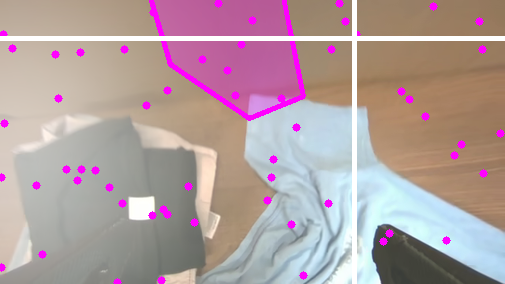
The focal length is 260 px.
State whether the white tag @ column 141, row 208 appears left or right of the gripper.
left

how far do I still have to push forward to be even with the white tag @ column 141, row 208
approximately 17.0 centimeters

